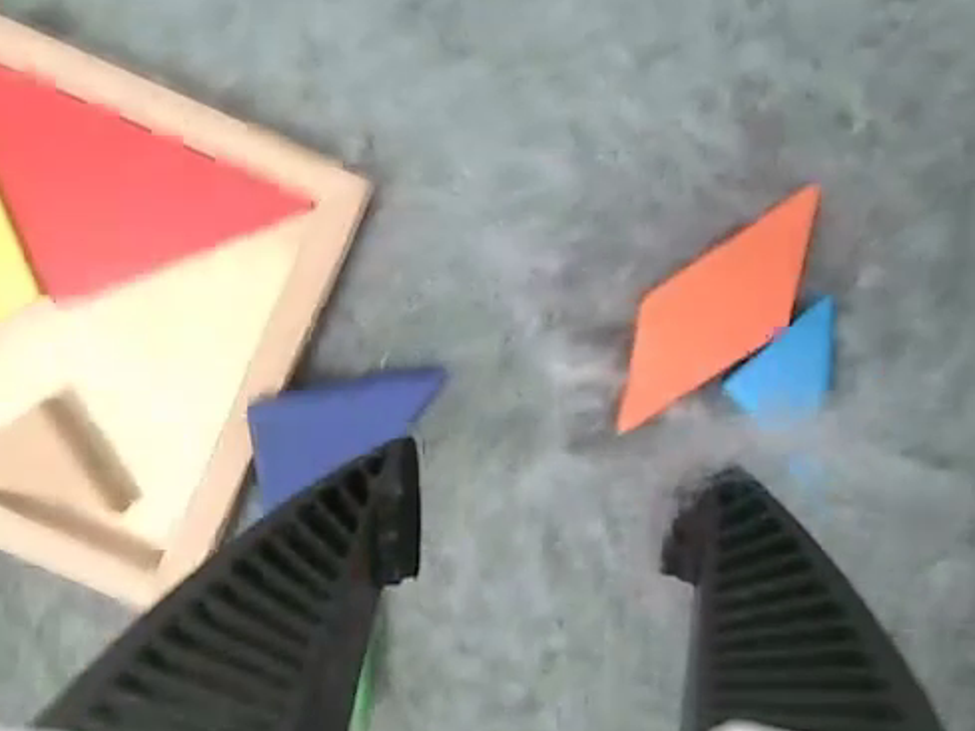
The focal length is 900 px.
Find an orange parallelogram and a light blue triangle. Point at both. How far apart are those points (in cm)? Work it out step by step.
Orange parallelogram: pixel (722, 307), depth ~ 21.9 cm
Light blue triangle: pixel (786, 363), depth ~ 22.3 cm
Offset in the image plane ~ 2.2 cm
Depth offset = 22.3 - 21.9 = 0.4 cm
Total distance = sqrt(offset in the image plane**2 + depth offset**2) = sqrt(2.2**2 + 0.4**2) = 2.2 cm
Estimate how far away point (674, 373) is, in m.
0.223
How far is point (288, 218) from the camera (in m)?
0.218
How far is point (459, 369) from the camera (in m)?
0.231
